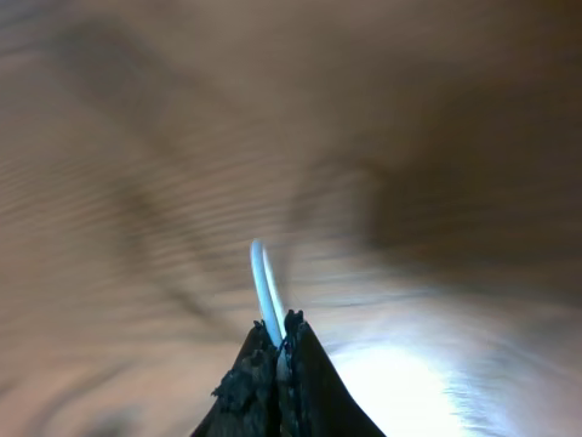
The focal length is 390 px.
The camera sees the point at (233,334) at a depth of 17 cm.
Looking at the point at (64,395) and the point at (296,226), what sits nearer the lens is the point at (296,226).
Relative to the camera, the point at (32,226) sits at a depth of 21 cm.
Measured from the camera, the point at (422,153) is 14 cm away.
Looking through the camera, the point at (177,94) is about 18 cm away.
